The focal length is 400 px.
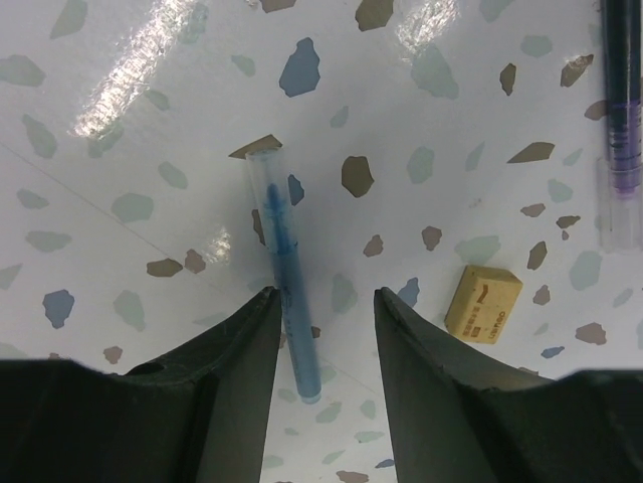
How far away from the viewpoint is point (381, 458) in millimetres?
223

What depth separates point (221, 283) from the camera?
164 mm

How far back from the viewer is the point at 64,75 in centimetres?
12.5

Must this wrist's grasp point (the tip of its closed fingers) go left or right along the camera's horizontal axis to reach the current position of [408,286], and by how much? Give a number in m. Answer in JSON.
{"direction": "right", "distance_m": 0.036}

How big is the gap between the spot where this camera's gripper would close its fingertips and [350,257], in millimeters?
23

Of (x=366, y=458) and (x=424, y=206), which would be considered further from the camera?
(x=366, y=458)

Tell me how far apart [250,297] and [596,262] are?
6.19 inches

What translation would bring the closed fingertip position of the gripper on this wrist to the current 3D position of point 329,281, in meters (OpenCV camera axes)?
(0.001, -0.004, 0.020)

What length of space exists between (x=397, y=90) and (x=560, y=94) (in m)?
0.06

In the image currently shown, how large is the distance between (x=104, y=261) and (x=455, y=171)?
142 millimetres

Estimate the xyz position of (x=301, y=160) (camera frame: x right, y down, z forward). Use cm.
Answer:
(-1.0, -3.2, 14.5)

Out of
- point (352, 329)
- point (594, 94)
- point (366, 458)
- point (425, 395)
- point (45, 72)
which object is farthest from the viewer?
point (366, 458)

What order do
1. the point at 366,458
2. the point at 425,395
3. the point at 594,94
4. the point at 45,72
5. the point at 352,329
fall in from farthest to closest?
the point at 366,458 > the point at 352,329 > the point at 594,94 > the point at 45,72 > the point at 425,395

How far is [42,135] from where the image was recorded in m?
0.13

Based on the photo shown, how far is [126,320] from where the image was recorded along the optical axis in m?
0.17

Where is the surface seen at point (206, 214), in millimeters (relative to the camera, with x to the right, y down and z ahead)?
(-47, -12, 151)

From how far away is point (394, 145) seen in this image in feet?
0.48

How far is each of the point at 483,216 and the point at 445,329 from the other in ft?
0.19

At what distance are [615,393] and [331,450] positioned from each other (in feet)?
0.69

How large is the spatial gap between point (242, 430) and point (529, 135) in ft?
0.47

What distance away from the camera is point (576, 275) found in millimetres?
182

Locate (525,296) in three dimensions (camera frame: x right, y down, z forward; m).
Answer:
(0.092, 0.023, 0.184)

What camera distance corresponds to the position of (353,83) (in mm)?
136

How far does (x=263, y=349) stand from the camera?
11.0 centimetres

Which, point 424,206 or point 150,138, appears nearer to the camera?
point 150,138

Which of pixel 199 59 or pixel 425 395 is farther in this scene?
pixel 199 59

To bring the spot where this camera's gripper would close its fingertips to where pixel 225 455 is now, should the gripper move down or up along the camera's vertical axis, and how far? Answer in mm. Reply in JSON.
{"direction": "down", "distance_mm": 21}
